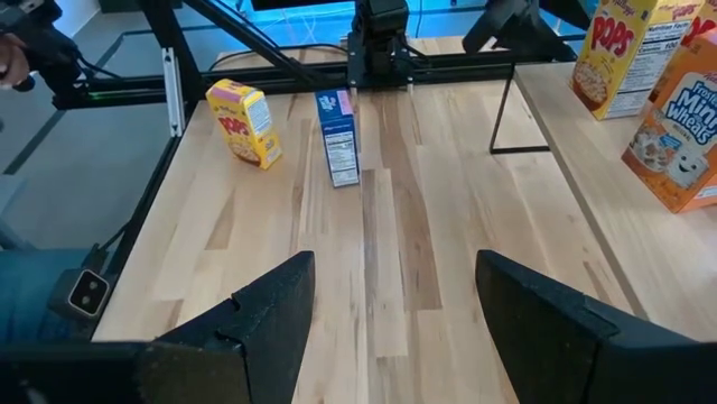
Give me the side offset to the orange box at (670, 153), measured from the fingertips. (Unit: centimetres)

right: 23.7

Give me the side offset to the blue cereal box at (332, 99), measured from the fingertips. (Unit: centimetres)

left: 5.5

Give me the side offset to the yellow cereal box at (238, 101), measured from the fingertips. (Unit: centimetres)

left: 18.2

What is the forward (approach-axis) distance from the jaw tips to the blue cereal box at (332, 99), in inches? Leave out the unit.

15.8

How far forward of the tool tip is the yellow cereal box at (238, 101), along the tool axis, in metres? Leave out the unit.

0.407

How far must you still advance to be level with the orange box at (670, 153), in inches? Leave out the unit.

7.6

